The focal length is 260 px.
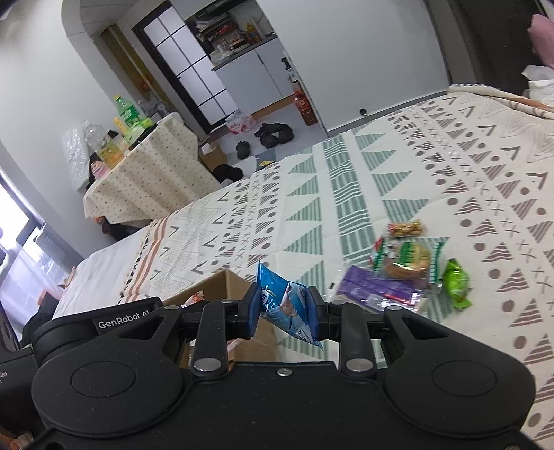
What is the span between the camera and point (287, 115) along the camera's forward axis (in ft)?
7.520

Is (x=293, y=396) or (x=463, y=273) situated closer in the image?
(x=293, y=396)

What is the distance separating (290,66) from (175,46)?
202.7 centimetres

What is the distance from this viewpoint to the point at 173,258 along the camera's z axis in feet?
2.048

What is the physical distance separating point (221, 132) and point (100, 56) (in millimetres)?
1867

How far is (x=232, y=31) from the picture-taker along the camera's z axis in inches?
90.26

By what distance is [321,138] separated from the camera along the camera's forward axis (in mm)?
1671

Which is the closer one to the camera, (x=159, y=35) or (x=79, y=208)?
(x=79, y=208)

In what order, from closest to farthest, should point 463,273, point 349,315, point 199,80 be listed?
point 349,315
point 463,273
point 199,80

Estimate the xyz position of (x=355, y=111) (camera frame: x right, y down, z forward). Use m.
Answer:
(0.459, -0.756, 1.511)

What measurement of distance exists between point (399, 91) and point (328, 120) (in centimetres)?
52.1

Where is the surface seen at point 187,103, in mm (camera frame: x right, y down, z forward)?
(-1288, -1660, 2985)

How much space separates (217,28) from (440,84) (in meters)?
2.457

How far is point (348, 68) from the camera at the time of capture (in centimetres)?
131.3

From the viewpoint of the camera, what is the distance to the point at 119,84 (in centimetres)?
145.0

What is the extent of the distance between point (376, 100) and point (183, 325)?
67.27 inches

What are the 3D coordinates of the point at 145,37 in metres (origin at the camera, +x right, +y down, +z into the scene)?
(-1.772, -2.434, 2.261)

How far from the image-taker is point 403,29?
1052 mm

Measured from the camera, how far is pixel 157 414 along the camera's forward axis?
3.6cm

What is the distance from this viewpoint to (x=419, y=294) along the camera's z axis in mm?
241

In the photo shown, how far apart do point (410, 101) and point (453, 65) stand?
40.0 centimetres

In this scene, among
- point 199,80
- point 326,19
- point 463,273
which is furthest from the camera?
point 199,80

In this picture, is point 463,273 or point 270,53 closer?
point 463,273
